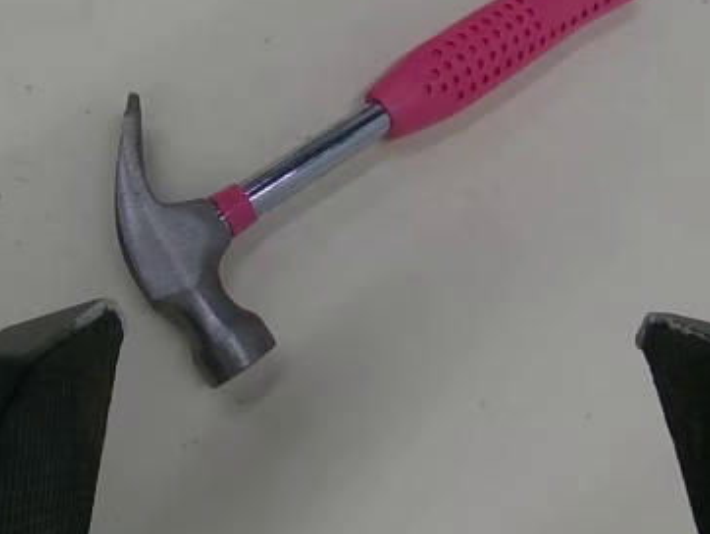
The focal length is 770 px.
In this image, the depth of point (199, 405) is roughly 19.6 centimeters.
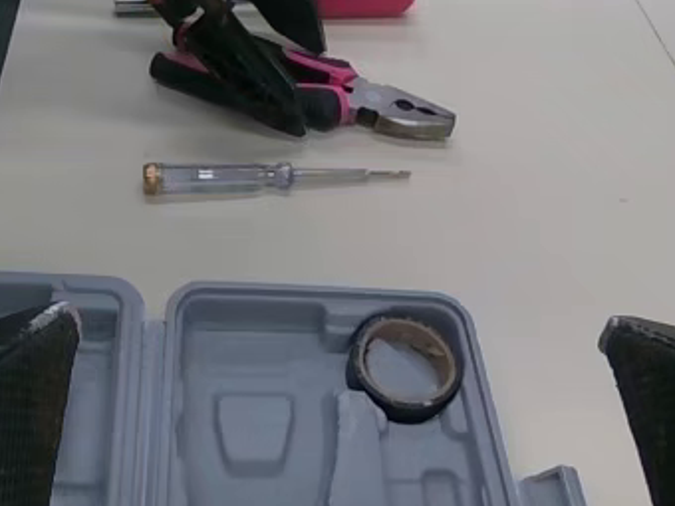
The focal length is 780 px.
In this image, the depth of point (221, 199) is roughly 35.1 centimeters.
